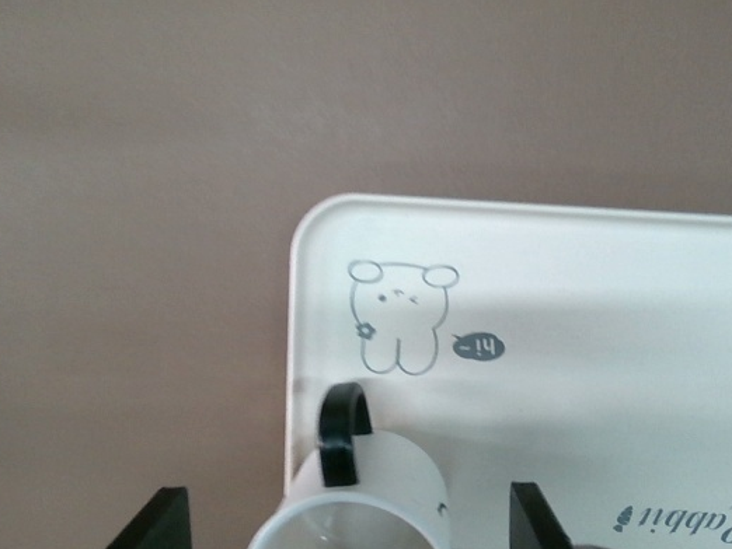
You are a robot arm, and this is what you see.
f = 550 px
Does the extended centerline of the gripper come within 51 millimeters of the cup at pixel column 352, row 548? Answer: No
